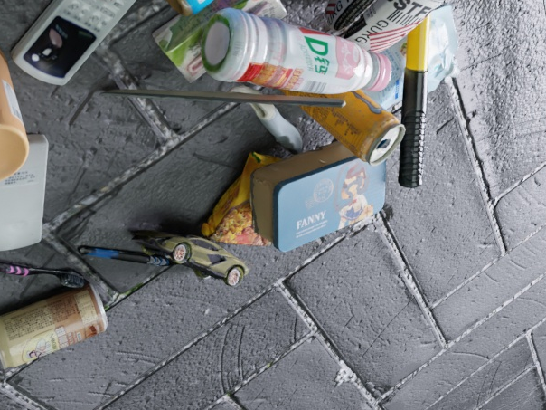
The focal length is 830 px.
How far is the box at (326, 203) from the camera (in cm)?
96.4
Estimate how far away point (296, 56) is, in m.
0.776
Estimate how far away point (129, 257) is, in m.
0.975
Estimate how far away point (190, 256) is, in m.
0.947
